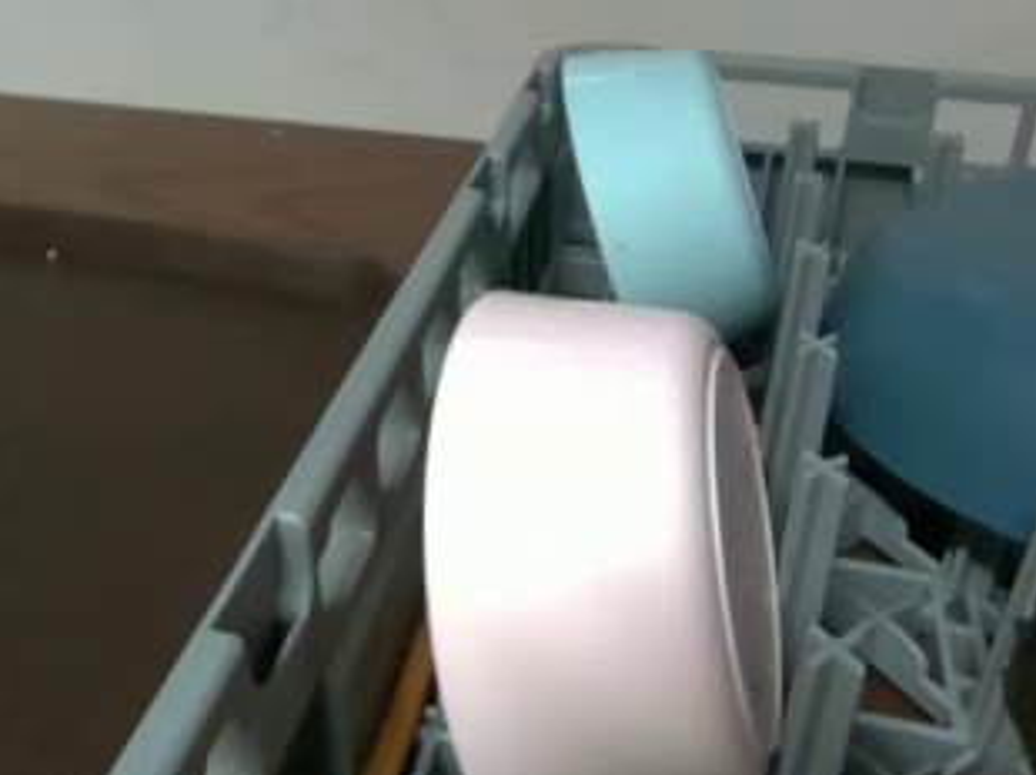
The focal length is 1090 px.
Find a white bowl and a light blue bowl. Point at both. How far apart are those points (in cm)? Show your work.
White bowl: pixel (596, 522), depth ≈ 18.8 cm
Light blue bowl: pixel (670, 205), depth ≈ 33.3 cm
Difference across the image ≈ 7.5 cm
Depth difference = 33.3 - 18.8 = 14.5 cm
Distance = √(difference across the image² + depth difference²) = √(7.5² + 14.5²) = 16.3 cm
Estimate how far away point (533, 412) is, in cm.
19.8
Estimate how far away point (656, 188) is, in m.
0.334
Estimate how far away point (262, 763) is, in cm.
20.3
